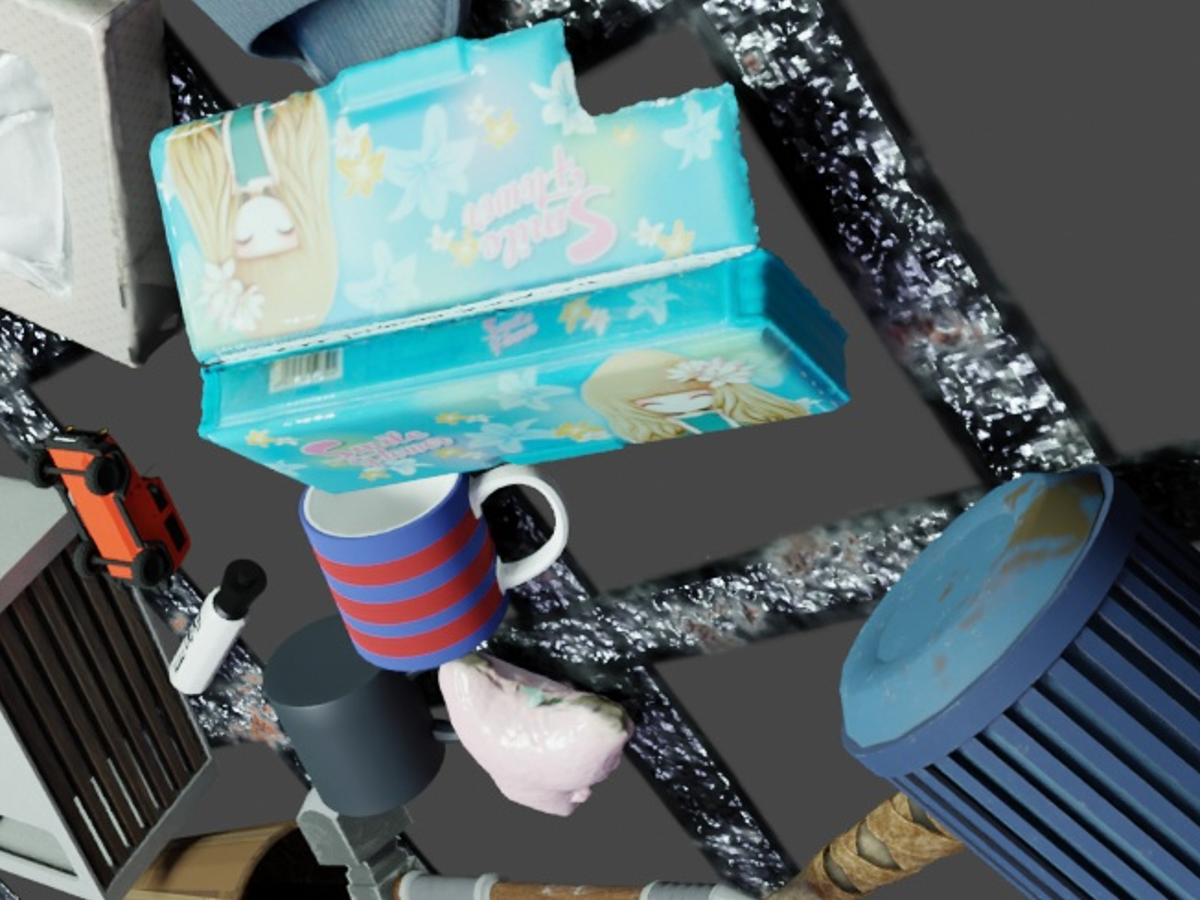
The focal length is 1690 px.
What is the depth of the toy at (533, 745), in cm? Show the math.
Edge pixels: (437, 674), (627, 744)
True size across the line of sight ~ 9.8 cm
Size in pixels = sqrt((627 - 437)**2 + (744 - 674)**2) = 202 px
Distance = focal length * true size / size in pixels = 1690 * 9.8 / 202 = 82.0 cm
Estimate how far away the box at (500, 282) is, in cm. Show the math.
Edge pixels: (200, 436), (840, 326)
True size across the line of sight ~ 22.9 cm
Size in pixels = sqrt((840 - 200)**2 + (436 - 326)**2) = 649 px
Distance = focal length * true size / size in pixels = 1690 * 22.9 / 649 = 59.6 cm
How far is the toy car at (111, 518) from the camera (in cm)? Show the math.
Edge pixels: (55, 432), (164, 582)
True size across the line of sight ~ 9.5 cm
Size in pixels = sqrt((164 - 55)**2 + (582 - 432)**2) = 185 px
Distance = focal length * true size / size in pixels = 1690 * 9.5 / 185 = 86.8 cm
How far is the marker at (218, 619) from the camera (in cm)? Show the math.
Edge pixels: (252, 560), (180, 694)
True size across the line of sight ~ 8.2 cm
Size in pixels = sqrt((252 - 180)**2 + (694 - 560)**2) = 152 px
Distance = focal length * true size / size in pixels = 1690 * 8.2 / 152 = 91.2 cm
